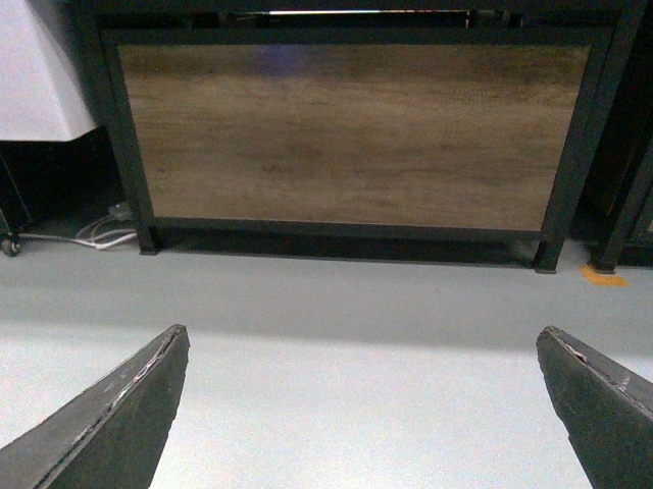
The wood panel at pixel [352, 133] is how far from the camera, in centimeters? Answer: 86.7 centimeters
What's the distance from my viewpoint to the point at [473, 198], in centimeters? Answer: 92.3 centimeters
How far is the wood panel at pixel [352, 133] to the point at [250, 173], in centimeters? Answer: 25.2 centimeters
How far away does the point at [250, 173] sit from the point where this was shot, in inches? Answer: 37.0 inches
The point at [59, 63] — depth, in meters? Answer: 0.853 meters
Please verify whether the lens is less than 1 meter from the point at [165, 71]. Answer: Yes
